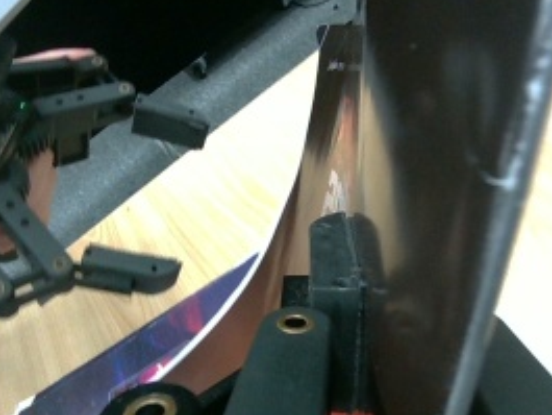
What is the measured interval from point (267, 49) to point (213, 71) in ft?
0.669

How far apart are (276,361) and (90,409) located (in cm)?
25.3

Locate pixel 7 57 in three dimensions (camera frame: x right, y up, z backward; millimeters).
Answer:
(-112, 63, -201)

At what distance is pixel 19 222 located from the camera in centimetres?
20.1

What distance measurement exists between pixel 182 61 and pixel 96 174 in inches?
17.91

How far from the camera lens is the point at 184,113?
0.849 ft

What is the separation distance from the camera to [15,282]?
7.45 inches

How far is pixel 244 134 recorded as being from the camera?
40.5 centimetres

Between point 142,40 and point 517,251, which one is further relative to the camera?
point 142,40

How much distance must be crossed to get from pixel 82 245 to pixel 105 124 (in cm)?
18.4

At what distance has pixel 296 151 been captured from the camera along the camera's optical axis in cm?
36.8

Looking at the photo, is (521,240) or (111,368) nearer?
(521,240)

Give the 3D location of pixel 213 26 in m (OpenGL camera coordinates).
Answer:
(-0.194, 0.576, -1.474)

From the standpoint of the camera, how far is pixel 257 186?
1.195 ft

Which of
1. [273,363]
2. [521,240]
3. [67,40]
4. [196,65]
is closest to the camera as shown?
[273,363]

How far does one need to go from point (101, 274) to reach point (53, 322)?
0.661 ft

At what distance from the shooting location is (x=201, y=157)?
0.409 metres

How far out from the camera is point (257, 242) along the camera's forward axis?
1.090ft

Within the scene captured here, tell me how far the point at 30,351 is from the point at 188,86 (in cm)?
136.1

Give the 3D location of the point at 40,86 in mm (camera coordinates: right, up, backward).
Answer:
(-121, 62, -246)

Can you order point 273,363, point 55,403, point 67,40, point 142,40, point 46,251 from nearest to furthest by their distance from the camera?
point 273,363, point 46,251, point 55,403, point 67,40, point 142,40

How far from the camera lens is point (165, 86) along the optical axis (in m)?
1.661

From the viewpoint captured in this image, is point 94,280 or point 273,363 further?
point 94,280
